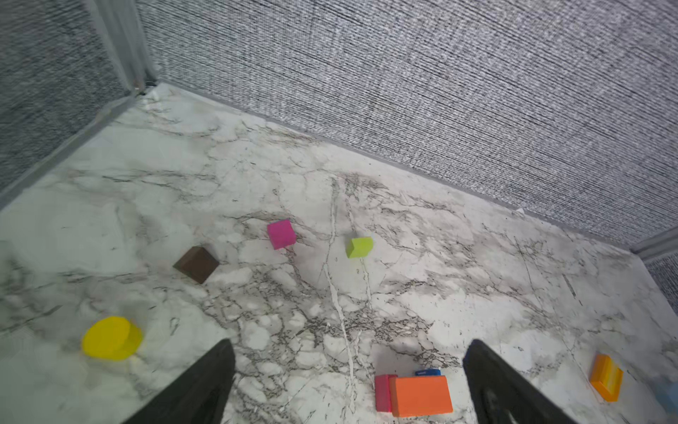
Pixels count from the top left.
### Passing an item from the spot of the magenta cube at (281, 233) to the spot of the yellow cylinder at (111, 340), which image direction does it move: right or left?
left

### On a mirror-reversed display of this view, which side of the orange block at (420, 395) would the yellow cylinder at (111, 340) show up on, right or left?
right

### In the OpenGL convention, where the camera looks down the negative z axis, which object has a z value nearer to zero, the yellow cylinder at (111, 340) or the magenta cube at (281, 233)?
the yellow cylinder

### Suppose a half-photo thumbnail must exclude the brown cube at (196, 264). Which half, right or left, should it show?
right

### With view-space z negative in front of the camera, would the yellow cylinder at (111, 340) or the magenta cube at (281, 233) have a z of smaller magnitude? Answer the yellow cylinder at (111, 340) or the magenta cube at (281, 233).
the yellow cylinder

